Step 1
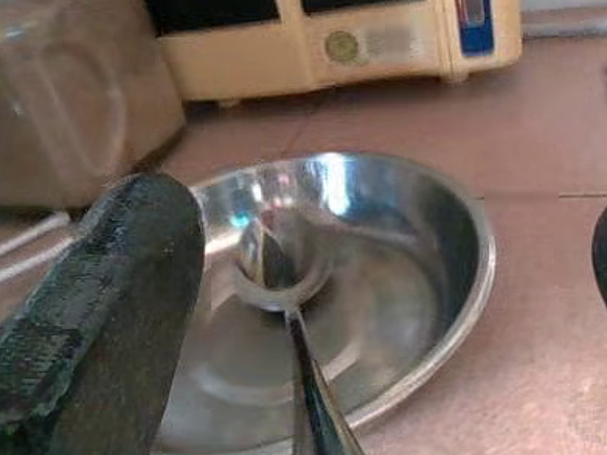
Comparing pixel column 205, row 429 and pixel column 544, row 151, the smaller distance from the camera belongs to pixel column 205, row 429.
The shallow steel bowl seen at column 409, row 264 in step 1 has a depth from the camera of 9.6 inches.
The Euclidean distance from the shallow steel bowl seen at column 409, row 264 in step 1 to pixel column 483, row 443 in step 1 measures 3.1 inches.
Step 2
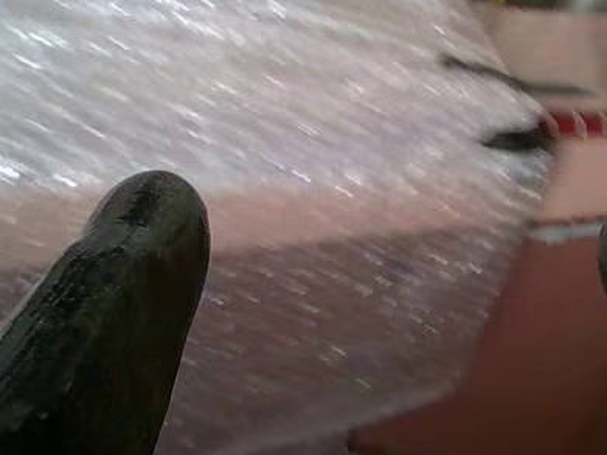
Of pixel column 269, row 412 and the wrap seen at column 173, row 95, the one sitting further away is pixel column 269, row 412.
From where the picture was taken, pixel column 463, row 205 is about 12.5 inches away.
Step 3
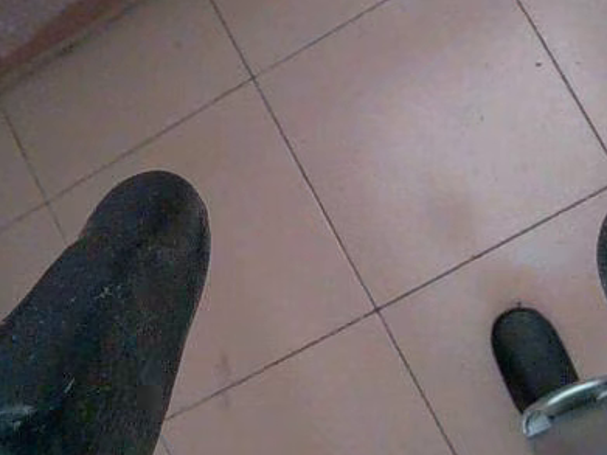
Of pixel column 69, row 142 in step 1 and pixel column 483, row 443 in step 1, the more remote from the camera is pixel column 69, row 142 in step 1.
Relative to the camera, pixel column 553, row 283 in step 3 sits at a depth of 24.7 inches.
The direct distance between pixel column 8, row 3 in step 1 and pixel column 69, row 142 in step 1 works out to 2.7 inches.
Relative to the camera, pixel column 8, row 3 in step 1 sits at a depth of 11.8 inches.
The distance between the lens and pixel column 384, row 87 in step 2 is 12.5 inches.
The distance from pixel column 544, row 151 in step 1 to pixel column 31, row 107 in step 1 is 9.8 inches.
